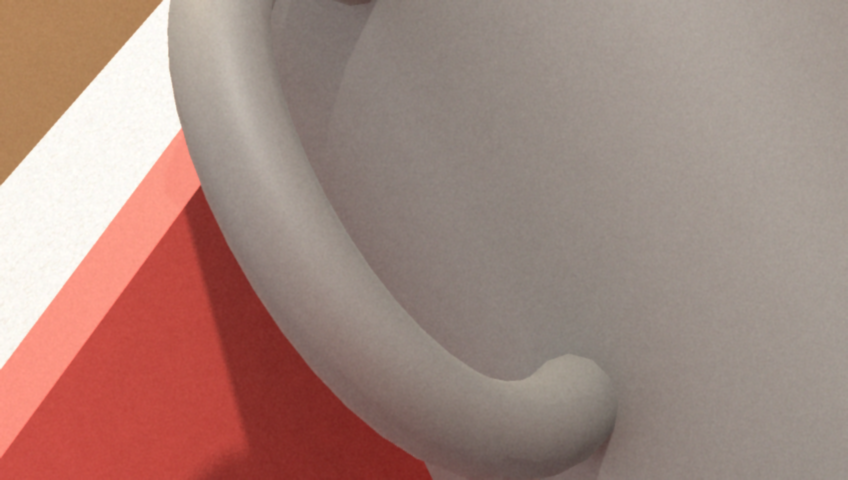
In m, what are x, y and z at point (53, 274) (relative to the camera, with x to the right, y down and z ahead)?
(-0.086, 0.008, 0.552)

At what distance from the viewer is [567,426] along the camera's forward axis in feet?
0.748

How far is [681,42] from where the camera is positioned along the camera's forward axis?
237 mm

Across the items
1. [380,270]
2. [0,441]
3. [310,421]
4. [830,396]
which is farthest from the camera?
[310,421]

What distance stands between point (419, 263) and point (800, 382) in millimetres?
43

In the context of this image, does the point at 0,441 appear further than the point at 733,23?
Yes

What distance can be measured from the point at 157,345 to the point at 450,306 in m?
0.058

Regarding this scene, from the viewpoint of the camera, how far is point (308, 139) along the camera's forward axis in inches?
10.19

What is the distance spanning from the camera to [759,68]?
0.778 feet

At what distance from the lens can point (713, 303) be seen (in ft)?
0.766

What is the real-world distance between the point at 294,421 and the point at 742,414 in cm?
9.1

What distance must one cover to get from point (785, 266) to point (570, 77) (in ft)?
0.094

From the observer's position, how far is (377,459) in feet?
1.053

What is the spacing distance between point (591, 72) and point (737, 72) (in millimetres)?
15

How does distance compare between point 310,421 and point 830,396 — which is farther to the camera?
point 310,421

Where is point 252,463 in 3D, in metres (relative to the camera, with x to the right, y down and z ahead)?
(-0.022, 0.029, 0.305)

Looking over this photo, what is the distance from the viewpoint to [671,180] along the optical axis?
23.5cm

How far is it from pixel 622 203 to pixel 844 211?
0.022 m

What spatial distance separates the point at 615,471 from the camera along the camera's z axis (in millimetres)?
238

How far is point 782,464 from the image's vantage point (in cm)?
23.1

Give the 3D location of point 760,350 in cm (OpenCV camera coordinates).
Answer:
(3.3, 1.1, 23.2)

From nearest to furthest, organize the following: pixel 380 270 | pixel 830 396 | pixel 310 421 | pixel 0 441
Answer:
pixel 830 396 → pixel 380 270 → pixel 0 441 → pixel 310 421
